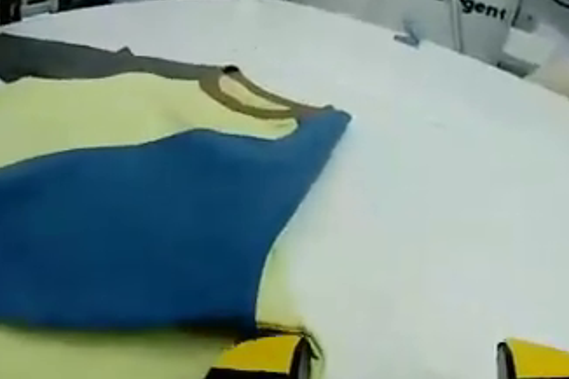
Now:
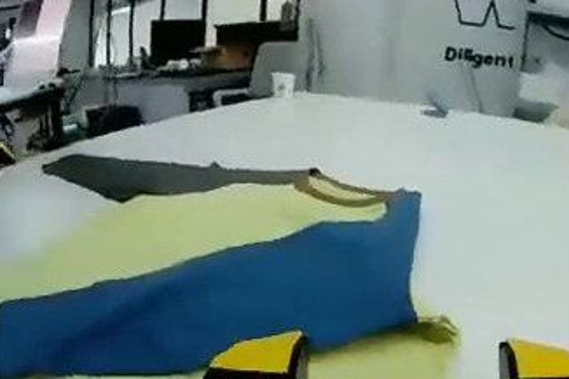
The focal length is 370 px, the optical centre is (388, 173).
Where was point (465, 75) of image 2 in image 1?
[452, 17]
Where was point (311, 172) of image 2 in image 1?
[227, 69]
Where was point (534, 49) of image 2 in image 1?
[530, 7]
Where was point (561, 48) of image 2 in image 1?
[558, 13]
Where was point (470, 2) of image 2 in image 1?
out of view
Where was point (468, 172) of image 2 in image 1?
[424, 105]
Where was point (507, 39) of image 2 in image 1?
out of view
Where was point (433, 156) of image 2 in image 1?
[388, 80]
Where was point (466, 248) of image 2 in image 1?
[389, 202]
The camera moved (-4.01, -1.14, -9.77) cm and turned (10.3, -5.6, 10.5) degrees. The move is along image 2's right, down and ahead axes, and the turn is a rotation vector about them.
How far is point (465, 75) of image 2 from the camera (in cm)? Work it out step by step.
Match in image 1: (452, 17)
Lens distortion: too large to triangulate
Estimated depth ≈ 265.3 cm
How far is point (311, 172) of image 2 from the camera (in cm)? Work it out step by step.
Match in image 1: (227, 69)
Lens distortion: too large to triangulate
Estimated depth ≈ 46.2 cm
